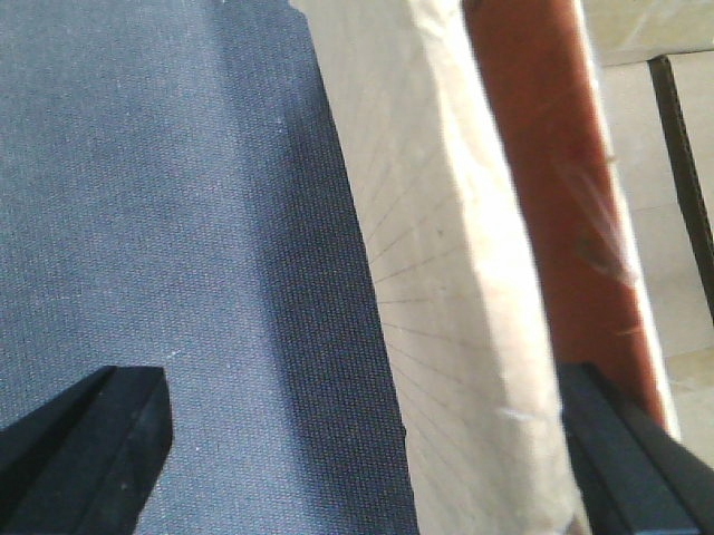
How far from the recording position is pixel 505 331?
7.8 cm

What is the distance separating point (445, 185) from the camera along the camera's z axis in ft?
0.274

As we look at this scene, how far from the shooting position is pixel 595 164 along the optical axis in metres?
0.100

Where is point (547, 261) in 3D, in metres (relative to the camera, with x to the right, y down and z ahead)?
(0.049, 0.004, 0.133)

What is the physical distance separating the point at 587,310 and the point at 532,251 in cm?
2.3

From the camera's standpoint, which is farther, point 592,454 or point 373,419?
point 373,419

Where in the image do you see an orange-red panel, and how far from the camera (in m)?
[547, 167], 0.113 m

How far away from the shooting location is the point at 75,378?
258mm

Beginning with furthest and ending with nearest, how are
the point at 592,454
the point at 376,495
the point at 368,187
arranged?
the point at 376,495 → the point at 368,187 → the point at 592,454

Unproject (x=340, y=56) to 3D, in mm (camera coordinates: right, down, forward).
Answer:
(-1, -49, 144)

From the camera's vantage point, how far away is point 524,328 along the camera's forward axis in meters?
0.077

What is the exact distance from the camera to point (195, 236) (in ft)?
0.890

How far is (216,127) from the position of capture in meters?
0.281

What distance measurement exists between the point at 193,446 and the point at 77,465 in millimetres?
184

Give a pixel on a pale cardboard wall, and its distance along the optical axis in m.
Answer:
[446, 280], 0.093 m

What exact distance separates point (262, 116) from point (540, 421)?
23.5 centimetres

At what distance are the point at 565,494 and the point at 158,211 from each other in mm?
234

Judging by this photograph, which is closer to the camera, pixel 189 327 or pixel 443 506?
pixel 443 506

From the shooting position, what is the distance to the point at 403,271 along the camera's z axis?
0.131 meters
